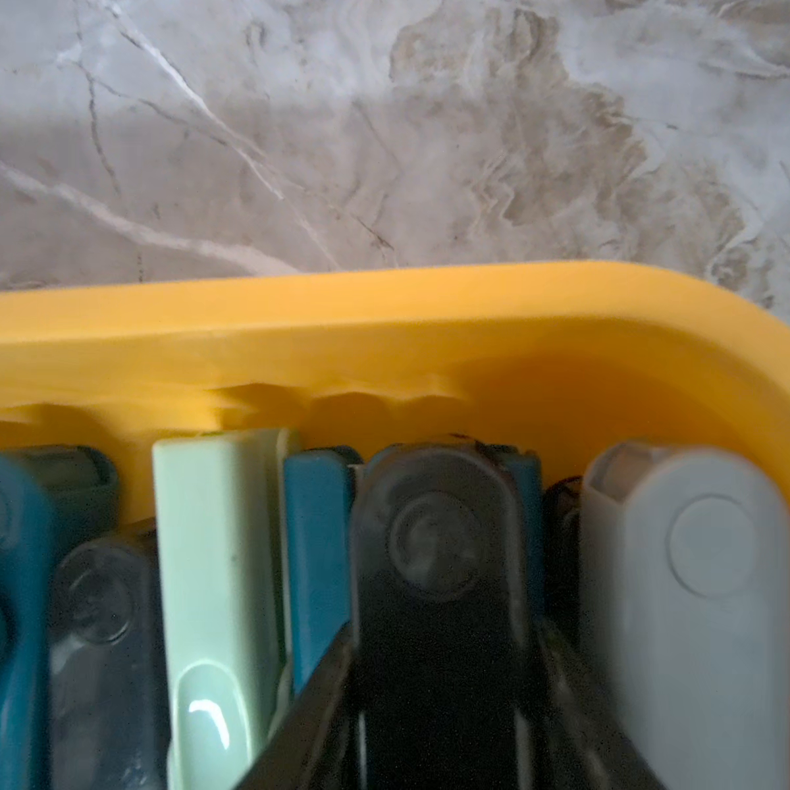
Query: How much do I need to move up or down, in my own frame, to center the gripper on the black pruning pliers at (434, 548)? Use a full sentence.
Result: Measured in the wrist cam image, the black pruning pliers at (434, 548)'s vertical distance from the end effector's aim line is 3.6cm up.
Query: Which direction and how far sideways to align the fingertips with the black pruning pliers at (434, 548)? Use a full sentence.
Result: To line the gripper up with the black pruning pliers at (434, 548), it needs to move 0.3cm left.
